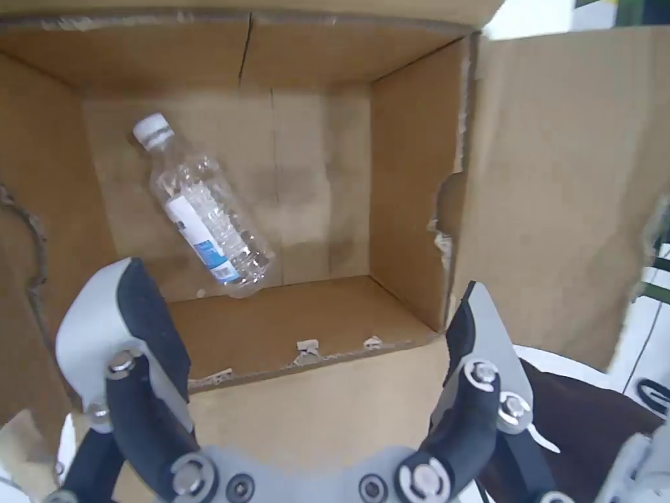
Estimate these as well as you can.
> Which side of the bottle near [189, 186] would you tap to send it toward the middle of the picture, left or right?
Left.
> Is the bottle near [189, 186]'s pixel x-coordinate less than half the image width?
Yes.
